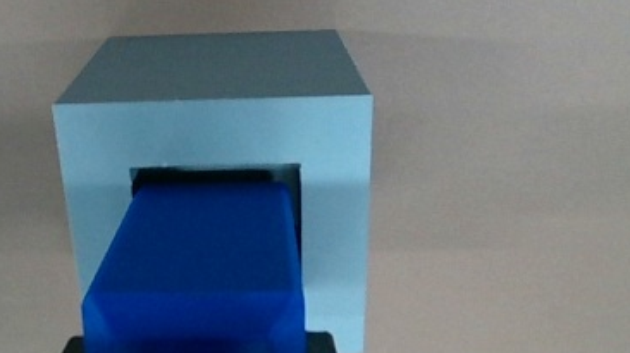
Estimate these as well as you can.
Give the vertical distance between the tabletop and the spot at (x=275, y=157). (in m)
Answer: 0.079 meters
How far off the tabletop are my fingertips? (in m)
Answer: 0.131 meters
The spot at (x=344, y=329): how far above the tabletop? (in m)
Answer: 0.078 meters
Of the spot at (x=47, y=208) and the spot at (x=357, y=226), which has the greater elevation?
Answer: the spot at (x=357, y=226)
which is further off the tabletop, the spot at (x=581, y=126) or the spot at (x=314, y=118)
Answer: the spot at (x=314, y=118)
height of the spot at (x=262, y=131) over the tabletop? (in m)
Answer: 0.079 meters
